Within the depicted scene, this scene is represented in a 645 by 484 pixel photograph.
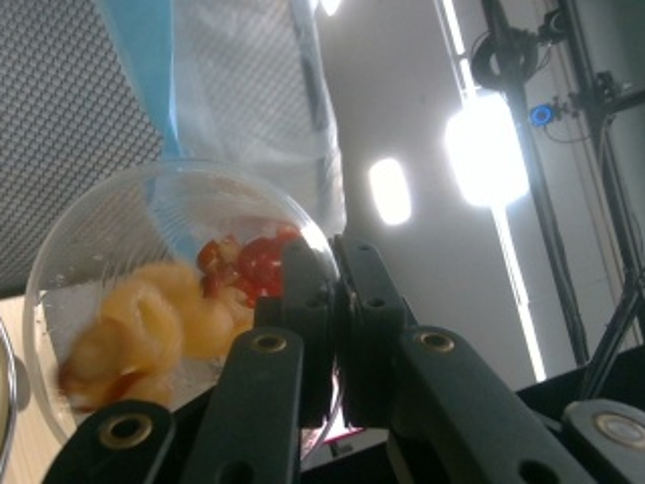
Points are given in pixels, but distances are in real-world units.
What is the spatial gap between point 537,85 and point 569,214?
2.564 ft

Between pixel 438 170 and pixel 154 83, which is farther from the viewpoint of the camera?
pixel 438 170

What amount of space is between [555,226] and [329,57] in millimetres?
1860

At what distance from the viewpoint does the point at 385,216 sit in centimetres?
332.9

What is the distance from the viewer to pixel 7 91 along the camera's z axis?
0.528 ft

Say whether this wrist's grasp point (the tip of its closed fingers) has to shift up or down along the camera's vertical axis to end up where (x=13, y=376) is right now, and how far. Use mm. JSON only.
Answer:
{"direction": "down", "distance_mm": 41}

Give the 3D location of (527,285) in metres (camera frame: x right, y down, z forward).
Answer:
(1.325, 0.282, 2.975)

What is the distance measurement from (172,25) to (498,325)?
10.874 ft

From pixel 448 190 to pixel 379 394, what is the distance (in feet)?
10.174

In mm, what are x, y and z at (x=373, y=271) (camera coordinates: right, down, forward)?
(10, 6, 92)

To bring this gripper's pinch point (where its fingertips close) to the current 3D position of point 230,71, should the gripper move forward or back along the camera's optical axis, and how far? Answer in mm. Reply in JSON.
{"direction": "forward", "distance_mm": 47}

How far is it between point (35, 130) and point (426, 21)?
3014 mm

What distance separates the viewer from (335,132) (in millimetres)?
188

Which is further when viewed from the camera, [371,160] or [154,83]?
[371,160]

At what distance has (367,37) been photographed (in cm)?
295.7

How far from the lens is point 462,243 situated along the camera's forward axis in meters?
3.101

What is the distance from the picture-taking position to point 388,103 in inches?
120.44

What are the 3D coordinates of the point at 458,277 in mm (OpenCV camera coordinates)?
(950, 248, 3179)

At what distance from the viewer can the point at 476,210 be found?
9.805 ft

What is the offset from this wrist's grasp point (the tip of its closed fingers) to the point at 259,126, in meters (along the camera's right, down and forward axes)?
(-0.024, -0.052, 0.058)

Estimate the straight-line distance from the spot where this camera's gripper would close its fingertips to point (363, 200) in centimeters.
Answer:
329.0

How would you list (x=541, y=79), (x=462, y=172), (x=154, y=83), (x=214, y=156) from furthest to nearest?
(x=462, y=172) → (x=541, y=79) → (x=214, y=156) → (x=154, y=83)

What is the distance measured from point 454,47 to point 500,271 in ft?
4.790

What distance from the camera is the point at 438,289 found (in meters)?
3.285

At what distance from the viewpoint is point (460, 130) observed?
2880 mm

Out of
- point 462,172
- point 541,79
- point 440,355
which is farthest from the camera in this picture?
point 462,172

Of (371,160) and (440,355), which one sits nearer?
(440,355)
